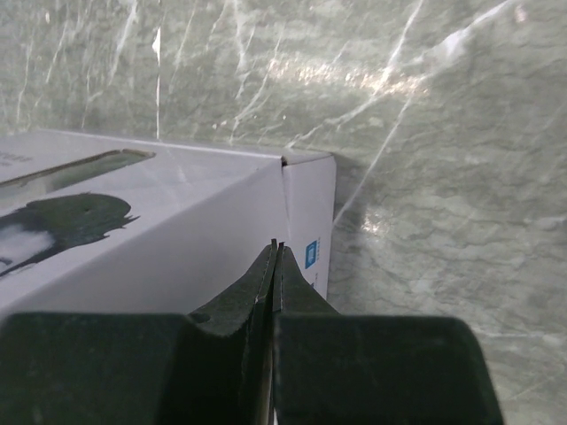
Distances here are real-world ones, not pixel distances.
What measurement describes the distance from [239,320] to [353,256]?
17.7cm

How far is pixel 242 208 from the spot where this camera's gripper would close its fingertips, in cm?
2.7

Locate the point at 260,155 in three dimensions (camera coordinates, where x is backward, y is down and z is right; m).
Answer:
(-0.191, -0.030, -0.016)

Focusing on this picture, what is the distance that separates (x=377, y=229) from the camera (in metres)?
0.227

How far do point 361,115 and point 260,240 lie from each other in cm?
10.4

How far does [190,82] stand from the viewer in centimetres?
28.4

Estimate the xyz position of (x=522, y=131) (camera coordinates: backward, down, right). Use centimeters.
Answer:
(-17.5, -4.0, 11.8)

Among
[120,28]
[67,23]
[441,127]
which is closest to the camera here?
[441,127]

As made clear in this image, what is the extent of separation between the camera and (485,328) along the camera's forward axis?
8.07 inches

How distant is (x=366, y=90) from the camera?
211 mm

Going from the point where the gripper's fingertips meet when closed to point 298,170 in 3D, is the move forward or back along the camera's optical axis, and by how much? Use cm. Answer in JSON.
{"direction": "forward", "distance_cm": 4.0}

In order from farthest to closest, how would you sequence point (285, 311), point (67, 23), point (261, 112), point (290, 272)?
1. point (67, 23)
2. point (261, 112)
3. point (290, 272)
4. point (285, 311)

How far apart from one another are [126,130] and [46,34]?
0.159 meters

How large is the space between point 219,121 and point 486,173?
0.192m

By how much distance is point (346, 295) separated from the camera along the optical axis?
0.250 metres

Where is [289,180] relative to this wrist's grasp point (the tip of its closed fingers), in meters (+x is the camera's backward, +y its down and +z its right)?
(-0.035, -0.035, 0.005)

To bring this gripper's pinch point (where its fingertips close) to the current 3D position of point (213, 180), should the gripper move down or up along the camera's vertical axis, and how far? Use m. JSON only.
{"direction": "up", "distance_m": 0.033}

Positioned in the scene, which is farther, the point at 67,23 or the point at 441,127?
the point at 67,23

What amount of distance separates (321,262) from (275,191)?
0.080m

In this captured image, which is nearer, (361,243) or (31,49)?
(361,243)

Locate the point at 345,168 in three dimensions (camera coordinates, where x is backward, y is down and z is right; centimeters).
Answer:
(-22.9, -2.8, 3.7)

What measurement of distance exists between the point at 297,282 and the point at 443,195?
0.445ft

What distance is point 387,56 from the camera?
200 millimetres

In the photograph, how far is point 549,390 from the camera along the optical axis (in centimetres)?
19.4

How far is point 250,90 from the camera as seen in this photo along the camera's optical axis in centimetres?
25.5

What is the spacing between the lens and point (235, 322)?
7.1 centimetres

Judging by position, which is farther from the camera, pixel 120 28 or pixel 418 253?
pixel 120 28
